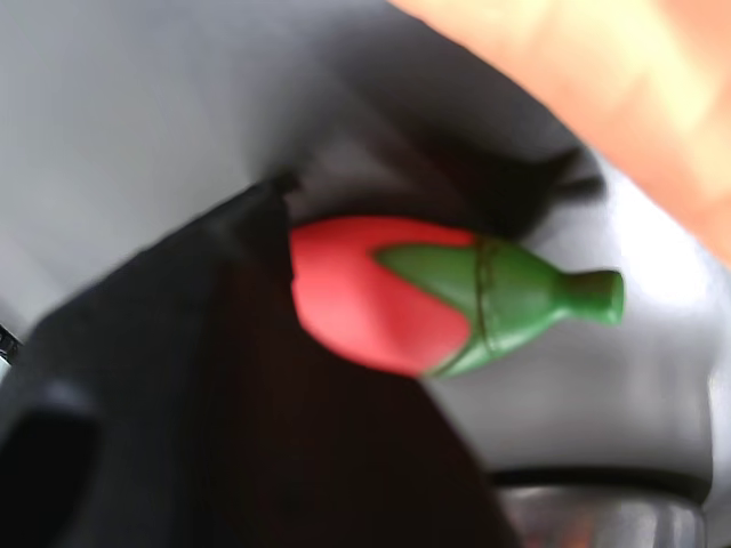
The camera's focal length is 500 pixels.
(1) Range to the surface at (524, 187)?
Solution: 10.0 centimeters
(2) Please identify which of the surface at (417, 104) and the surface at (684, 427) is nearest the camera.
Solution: the surface at (417, 104)
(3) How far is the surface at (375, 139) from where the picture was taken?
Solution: 10.4 centimeters
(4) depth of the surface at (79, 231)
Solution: 17.5 centimeters
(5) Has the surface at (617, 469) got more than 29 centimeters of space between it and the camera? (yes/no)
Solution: no
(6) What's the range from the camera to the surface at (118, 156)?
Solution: 13.6 centimeters
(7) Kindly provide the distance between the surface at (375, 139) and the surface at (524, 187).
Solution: 3.4 centimeters
